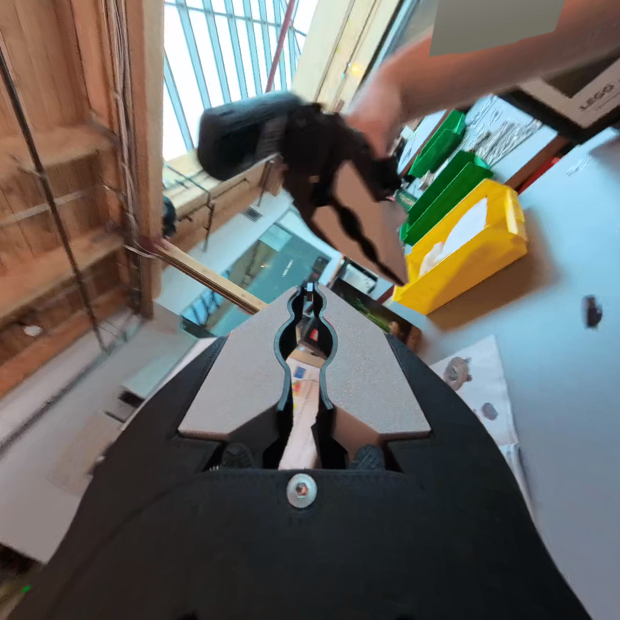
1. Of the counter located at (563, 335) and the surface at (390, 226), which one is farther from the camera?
the counter located at (563, 335)
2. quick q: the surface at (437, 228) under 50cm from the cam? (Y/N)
N
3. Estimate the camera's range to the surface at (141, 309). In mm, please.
approx. 4568mm
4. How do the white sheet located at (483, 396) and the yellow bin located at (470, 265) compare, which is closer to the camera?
the white sheet
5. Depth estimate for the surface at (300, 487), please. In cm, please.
approx. 5.2cm
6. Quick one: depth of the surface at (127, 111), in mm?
approx. 2247mm
